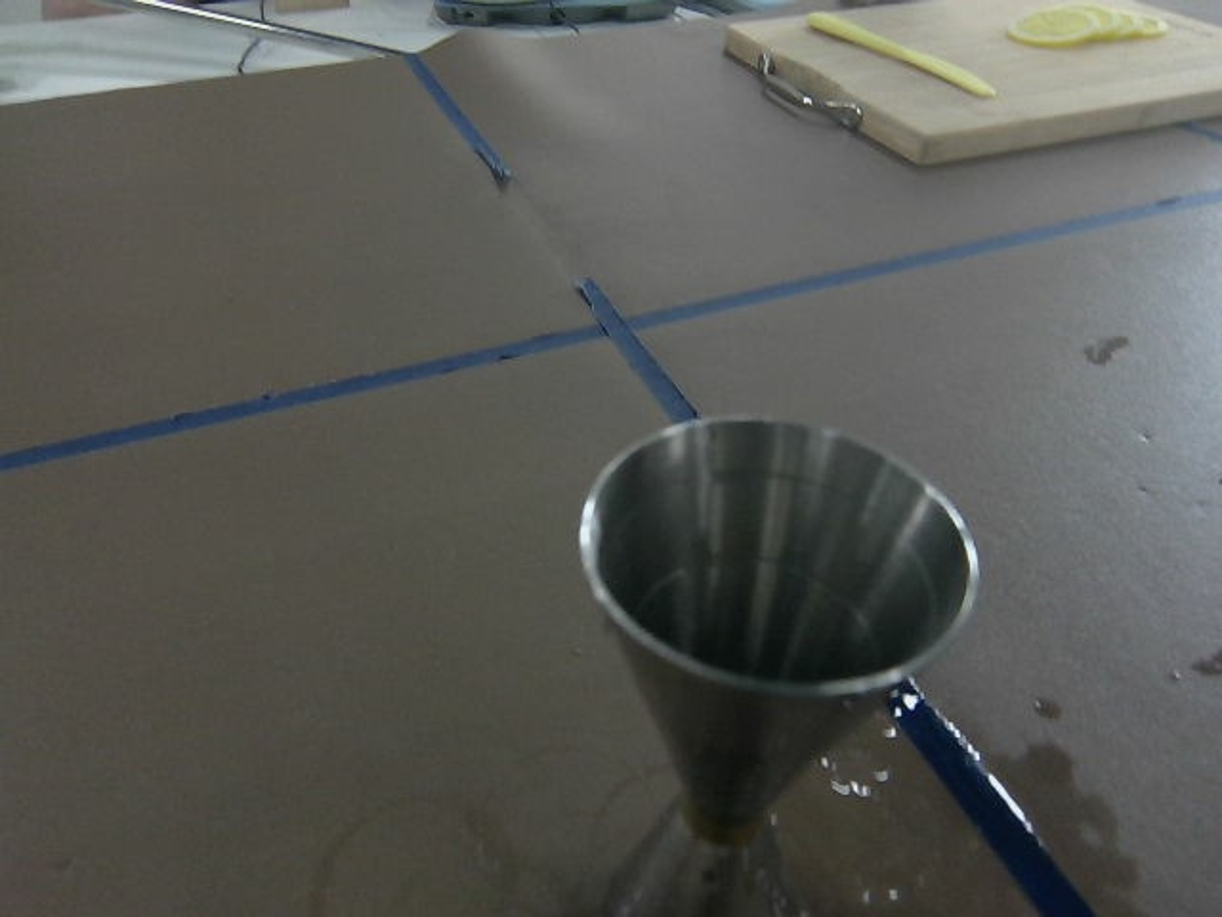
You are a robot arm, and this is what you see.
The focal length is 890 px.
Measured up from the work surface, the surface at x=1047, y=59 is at 1.6 cm.
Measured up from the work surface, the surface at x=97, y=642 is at 0.0 cm.
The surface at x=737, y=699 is 9.7 cm above the work surface.
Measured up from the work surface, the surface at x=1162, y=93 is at 1.5 cm.
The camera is 19.5 cm above the work surface.
